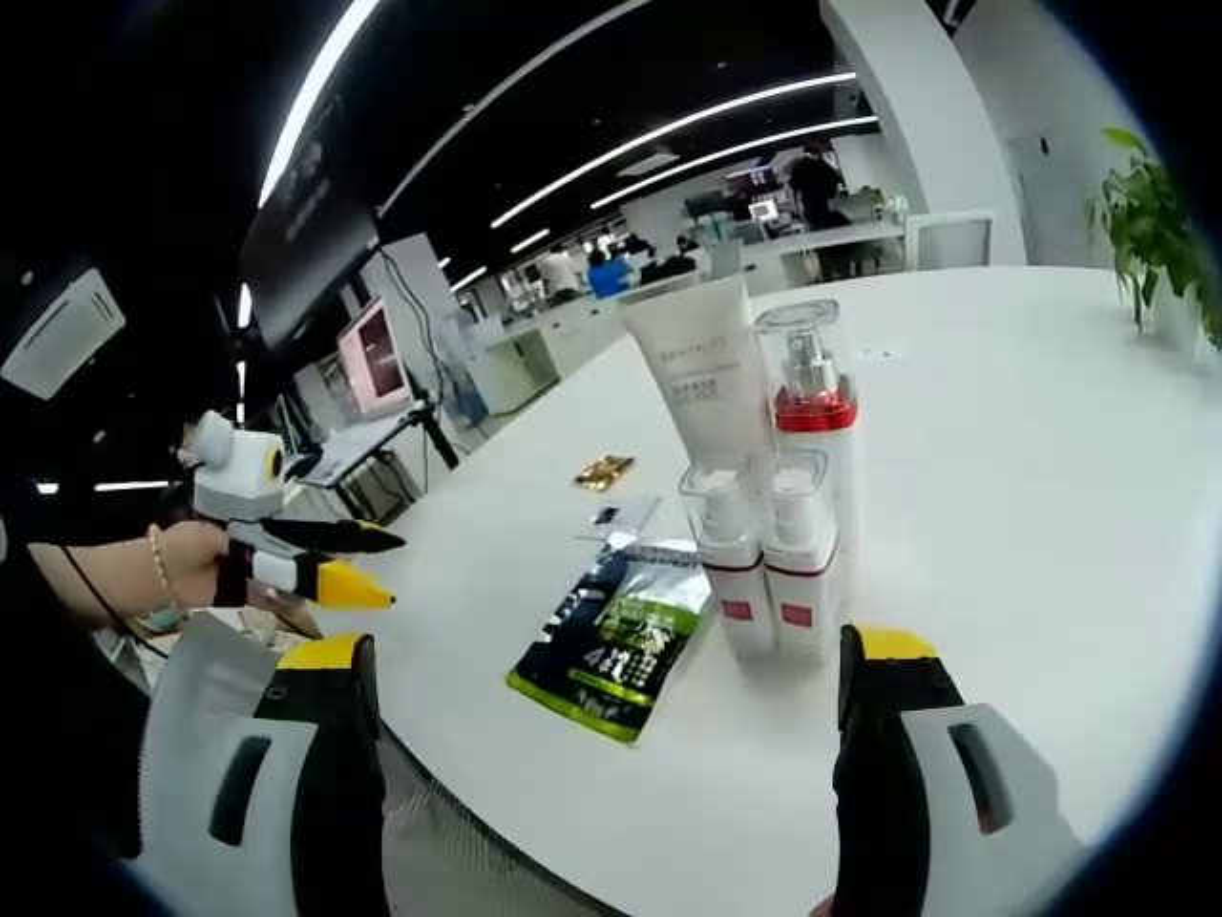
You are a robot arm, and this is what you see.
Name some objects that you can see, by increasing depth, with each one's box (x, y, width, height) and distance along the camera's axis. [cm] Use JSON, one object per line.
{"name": "white squeeze tube", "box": [762, 451, 78, 212], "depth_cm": 13.6}
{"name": "white squeeze tube", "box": [680, 464, 97, 195], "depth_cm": 15.3}
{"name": "white squeeze tube", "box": [624, 275, 147, 189], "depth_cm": 17.6}
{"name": "green black foil pouch", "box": [508, 541, 202, 202], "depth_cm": 23.9}
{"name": "gold foil packet", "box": [573, 455, 63, 38], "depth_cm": 47.5}
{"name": "computer monitor", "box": [338, 298, 74, 120], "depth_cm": 77.6}
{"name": "computer monitor", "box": [727, 166, 52, 31], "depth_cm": 363.9}
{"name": "computer monitor", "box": [685, 189, 44, 31], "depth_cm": 408.0}

